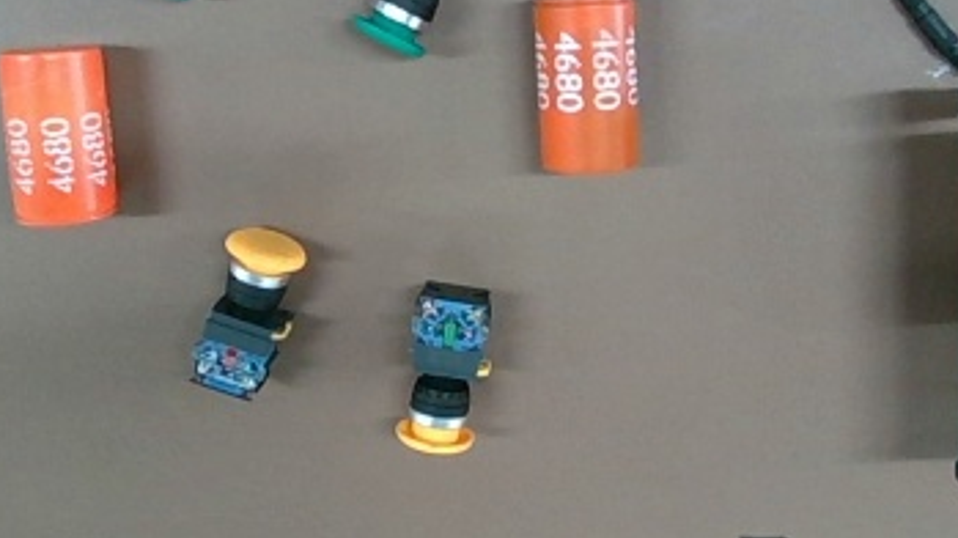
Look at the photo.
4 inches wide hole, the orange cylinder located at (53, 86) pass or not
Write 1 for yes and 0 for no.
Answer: 1
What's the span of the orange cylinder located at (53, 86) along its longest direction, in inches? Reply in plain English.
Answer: At full length, the orange cylinder located at (53, 86) measures close to 3.1 inches.
